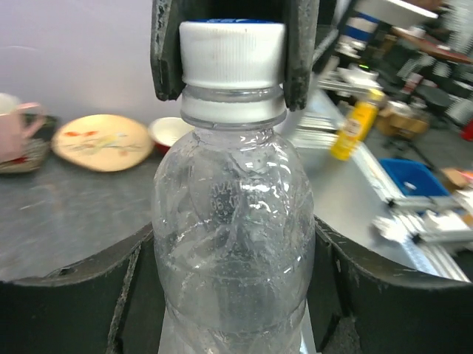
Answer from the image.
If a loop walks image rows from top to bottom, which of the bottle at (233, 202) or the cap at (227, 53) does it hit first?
the cap
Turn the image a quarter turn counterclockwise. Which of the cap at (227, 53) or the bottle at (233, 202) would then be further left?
the cap
